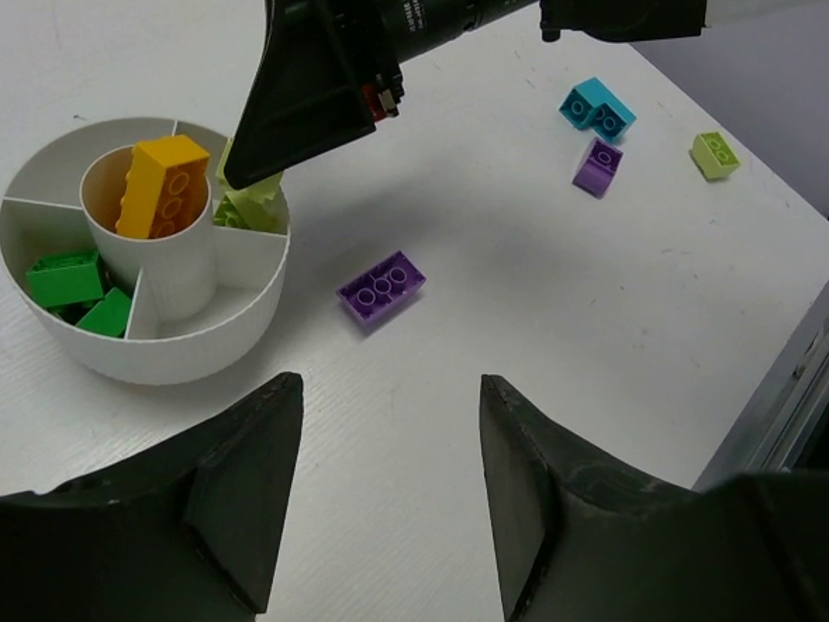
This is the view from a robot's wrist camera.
the orange-yellow brick along-axis distance ahead of gripper: 14.2 cm
fingertip distance (the dish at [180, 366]): 20.5 cm
the orange-yellow brick left/right of gripper: Left
